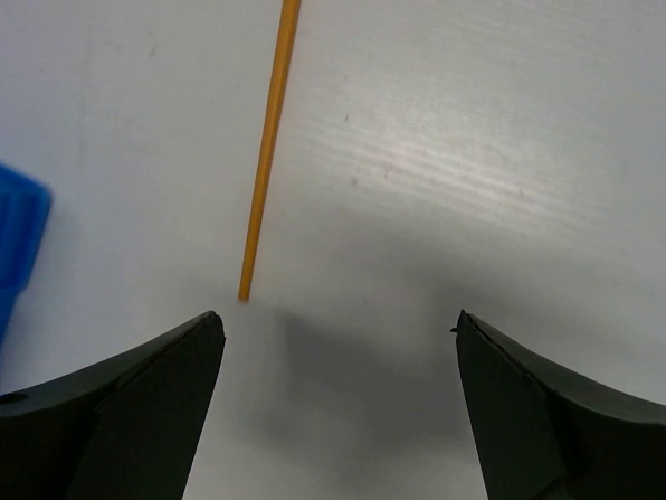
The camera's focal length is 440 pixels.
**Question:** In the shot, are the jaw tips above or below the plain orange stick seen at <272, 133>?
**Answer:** Below

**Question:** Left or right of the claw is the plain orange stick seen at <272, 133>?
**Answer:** left

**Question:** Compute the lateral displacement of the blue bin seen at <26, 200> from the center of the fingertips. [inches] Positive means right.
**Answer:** -5.8

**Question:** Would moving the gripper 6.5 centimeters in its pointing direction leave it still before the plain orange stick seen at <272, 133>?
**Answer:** Yes

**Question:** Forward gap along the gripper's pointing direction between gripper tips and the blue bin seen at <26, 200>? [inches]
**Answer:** 2.8

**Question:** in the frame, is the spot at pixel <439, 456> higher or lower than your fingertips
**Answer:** Lower

